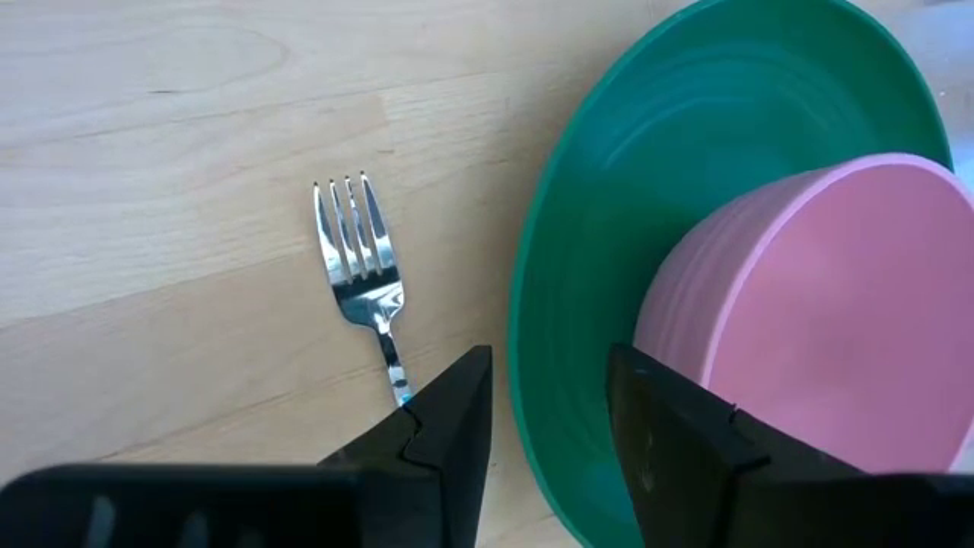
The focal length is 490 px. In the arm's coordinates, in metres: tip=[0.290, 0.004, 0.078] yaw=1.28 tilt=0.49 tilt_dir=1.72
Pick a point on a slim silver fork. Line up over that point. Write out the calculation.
Slim silver fork: pixel (359, 262)
Spot straight below the gripper: (423, 303)
Offset right in the picture ≈ -0.023 m
Offset up in the picture ≈ 0.016 m
Picture right, in the arm's axes = (cos(yaw), sin(yaw)) = (cos(1.28), sin(1.28)) = (0.287, 0.958)
Picture up, in the arm's axes = (-sin(yaw), cos(yaw)) = (-0.958, 0.287)
Move = offset right · picture right + offset up · picture up = -0.023 · (0.287, 0.958) + 0.016 · (-0.958, 0.287) = (-0.022, -0.017) m
Target = tip + move = (0.290, 0.004) + (-0.022, -0.017) = (0.268, -0.013) m
Length of the move = √((-0.022)² + (-0.017)²) = 0.028 m
Lined up to begin with (within 0.02 m)? 0.028 ≥ 0.02, so no
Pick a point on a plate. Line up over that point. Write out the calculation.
Plate: pixel (611, 198)
Spot straight below the gripper: (423, 303)
Offset right in the picture ≈ 0.076 m
Offset up in the picture ≈ 0.037 m
Picture right, in the arm's axes = (cos(yaw), sin(yaw)) = (cos(1.28), sin(1.28)) = (0.287, 0.958)
Picture up, in the arm's axes = (-sin(yaw), cos(yaw)) = (-0.958, 0.287)
Move = offset right · picture right + offset up · picture up = 0.076 · (0.287, 0.958) + 0.037 · (-0.958, 0.287) = (-0.014, 0.083) m
Target = tip + move = (0.290, 0.004) + (-0.014, 0.083) = (0.276, 0.087) m
Length of the move = √((-0.014)² + 0.083²) = 0.084 m
Lined up to begin with (within 0.02 m)? 0.084 ≥ 0.02, so no
